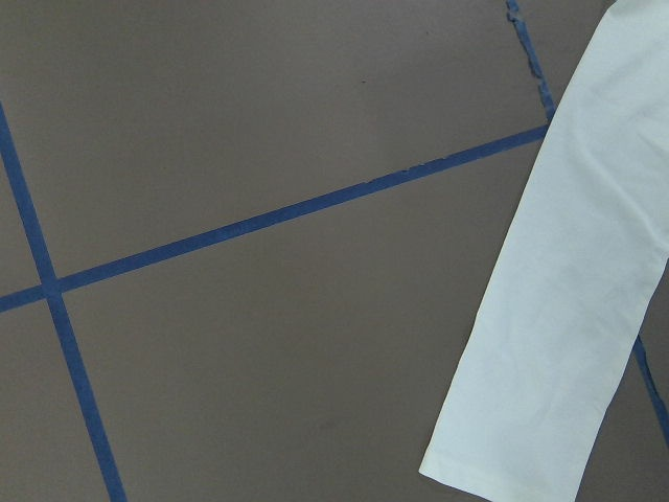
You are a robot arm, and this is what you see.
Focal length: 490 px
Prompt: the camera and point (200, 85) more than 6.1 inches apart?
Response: yes

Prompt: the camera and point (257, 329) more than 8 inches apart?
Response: yes

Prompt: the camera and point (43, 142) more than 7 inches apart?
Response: yes

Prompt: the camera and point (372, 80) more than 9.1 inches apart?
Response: yes

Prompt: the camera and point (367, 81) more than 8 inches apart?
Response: yes

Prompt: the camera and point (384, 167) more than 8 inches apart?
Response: yes

